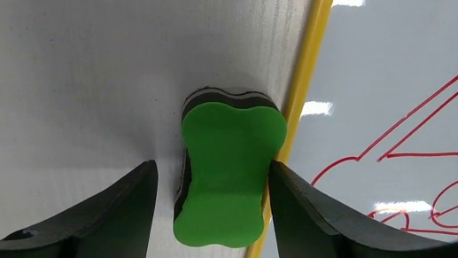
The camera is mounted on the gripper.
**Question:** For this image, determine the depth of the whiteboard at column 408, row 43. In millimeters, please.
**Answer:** Close to 145 millimeters.

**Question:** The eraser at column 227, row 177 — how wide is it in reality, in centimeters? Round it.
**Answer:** It measures about 4 centimeters.

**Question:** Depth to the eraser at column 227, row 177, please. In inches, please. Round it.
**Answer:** It's roughly 6 inches from the lens.

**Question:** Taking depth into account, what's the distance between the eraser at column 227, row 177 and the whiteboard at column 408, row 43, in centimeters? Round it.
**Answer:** It's about 9 centimeters.

